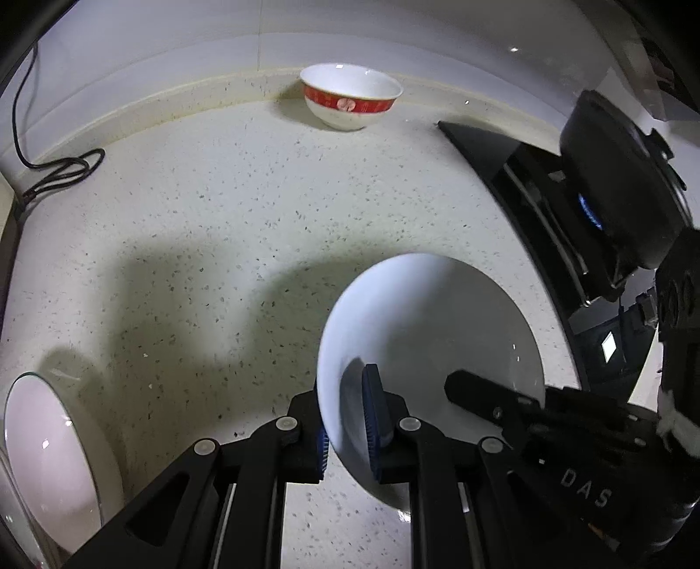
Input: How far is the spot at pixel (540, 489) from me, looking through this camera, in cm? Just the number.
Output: 4.2
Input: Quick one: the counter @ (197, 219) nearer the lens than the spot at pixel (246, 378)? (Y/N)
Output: N
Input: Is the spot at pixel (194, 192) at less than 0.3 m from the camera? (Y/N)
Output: Y
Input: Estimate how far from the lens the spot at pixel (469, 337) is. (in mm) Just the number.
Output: 132
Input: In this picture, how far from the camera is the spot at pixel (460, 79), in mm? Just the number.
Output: 285
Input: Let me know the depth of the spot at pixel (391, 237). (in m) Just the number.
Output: 0.191
